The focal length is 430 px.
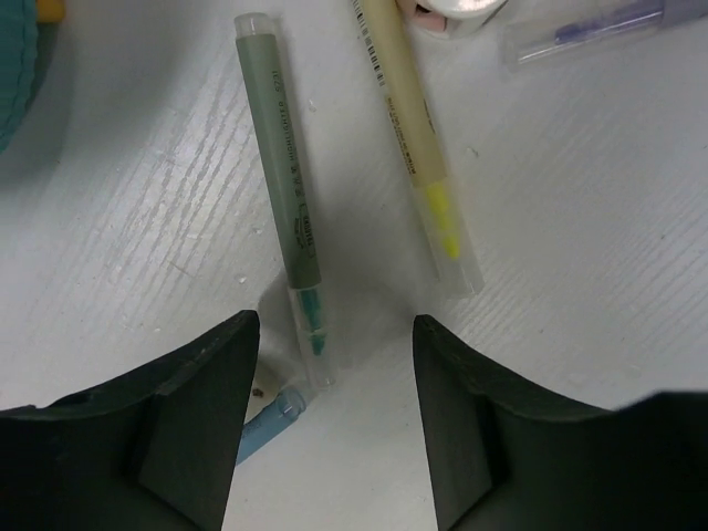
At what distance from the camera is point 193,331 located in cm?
15.6

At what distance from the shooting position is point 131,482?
0.07 metres

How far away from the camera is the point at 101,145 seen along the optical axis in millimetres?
135

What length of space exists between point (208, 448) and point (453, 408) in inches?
2.20

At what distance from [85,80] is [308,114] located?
68 millimetres

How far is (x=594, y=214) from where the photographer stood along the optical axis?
0.14m

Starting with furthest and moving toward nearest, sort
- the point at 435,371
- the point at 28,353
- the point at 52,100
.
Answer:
the point at 28,353 → the point at 52,100 → the point at 435,371

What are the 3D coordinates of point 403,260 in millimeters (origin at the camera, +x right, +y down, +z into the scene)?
(18, -4, 144)

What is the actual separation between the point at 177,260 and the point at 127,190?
2.7 centimetres

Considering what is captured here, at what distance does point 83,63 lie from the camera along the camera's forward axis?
0.13 m

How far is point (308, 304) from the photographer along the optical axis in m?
0.14

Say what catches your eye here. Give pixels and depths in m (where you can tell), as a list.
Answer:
- clear purple pen (597, 29)
- yellow pen (414, 122): 0.123 m
- green pen (289, 188): 0.130 m

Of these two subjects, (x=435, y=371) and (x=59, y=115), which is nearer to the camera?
(x=435, y=371)

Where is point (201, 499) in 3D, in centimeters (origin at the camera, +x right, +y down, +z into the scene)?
(-3.2, 5.0, 9.4)

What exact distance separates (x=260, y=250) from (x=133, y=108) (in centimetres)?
5.8

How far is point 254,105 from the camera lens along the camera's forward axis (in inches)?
4.92

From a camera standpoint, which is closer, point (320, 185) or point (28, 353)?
point (320, 185)

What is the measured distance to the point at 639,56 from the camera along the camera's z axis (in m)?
0.12
